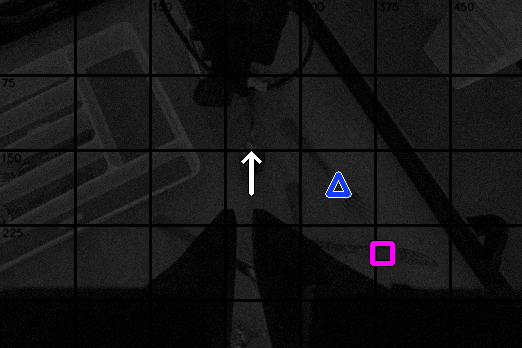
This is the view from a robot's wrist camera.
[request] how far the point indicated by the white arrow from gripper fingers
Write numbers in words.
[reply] Four hundred three millimetres.
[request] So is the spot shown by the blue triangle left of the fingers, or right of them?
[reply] Right.
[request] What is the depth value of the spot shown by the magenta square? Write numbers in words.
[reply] Four hundred fifty-seven millimetres.
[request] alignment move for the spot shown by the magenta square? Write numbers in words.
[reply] Two hundred thirty-one millimetres right / two hundred thirteen millimetres down.
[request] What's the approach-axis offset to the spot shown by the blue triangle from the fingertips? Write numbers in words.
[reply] Three hundred fifty-six millimetres.
